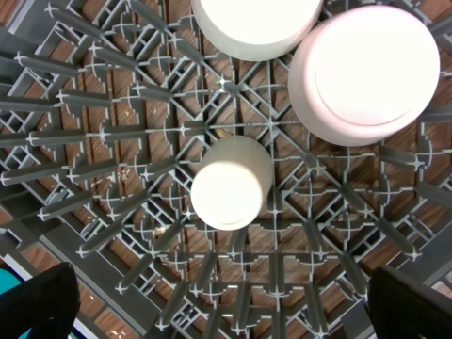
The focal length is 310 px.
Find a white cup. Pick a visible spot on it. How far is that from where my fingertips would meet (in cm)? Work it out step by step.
Where the fingertips would meet: pixel (221, 280), depth: about 9.5 cm
White cup: pixel (366, 64), depth: about 22.4 cm
Forward = object depth - fingertip depth = 22.4 - 9.5 = 12.9 cm
Right of the fingertips: about 10.7 cm
Down from the fingertips: about -11.1 cm
Straight-line distance = sqrt(forward^2 + right^2 + down^2) = sqrt(12.9^2 + 10.7^2 + (-11.1)^2) = 20.1 cm
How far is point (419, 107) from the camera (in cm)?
22.6
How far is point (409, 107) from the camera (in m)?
0.226
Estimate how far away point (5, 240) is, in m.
0.310
